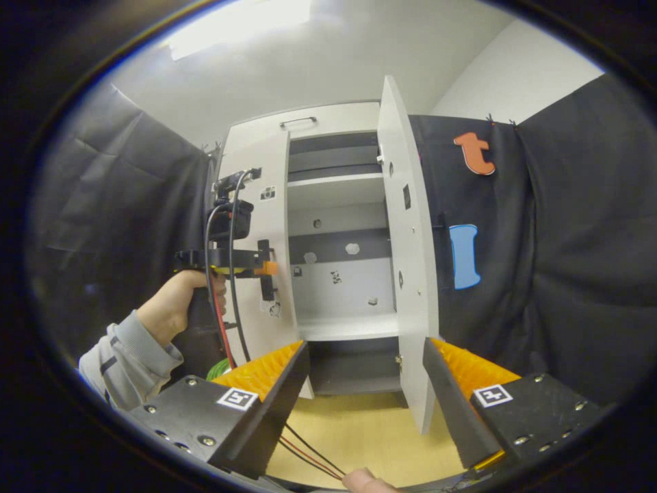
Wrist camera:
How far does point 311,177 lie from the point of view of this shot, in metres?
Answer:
approx. 0.826 metres
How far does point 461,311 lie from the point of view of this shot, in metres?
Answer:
approx. 0.769 metres
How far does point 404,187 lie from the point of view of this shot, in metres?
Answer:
approx. 0.318 metres
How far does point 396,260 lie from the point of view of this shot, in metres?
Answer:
approx. 0.463 metres
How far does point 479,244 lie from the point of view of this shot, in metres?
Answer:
approx. 0.746 metres
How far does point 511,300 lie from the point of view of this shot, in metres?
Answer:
approx. 0.689 metres
